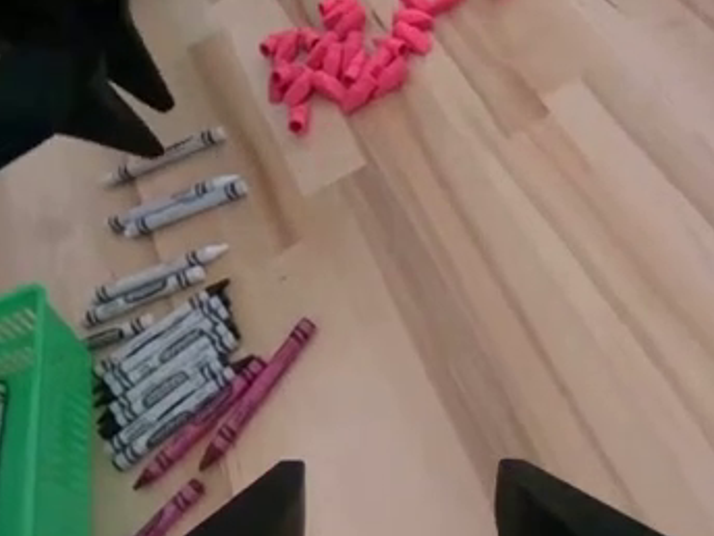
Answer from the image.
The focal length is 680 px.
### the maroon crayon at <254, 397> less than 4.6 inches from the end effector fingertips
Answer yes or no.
no

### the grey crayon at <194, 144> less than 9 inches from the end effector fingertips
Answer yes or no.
no

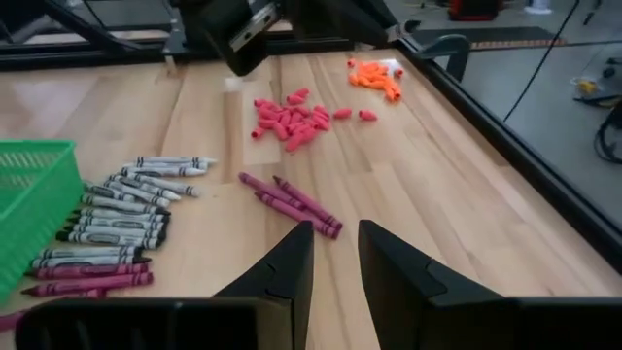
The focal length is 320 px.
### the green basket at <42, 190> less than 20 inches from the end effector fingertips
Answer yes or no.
yes

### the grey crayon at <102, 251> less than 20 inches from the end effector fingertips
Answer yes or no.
yes

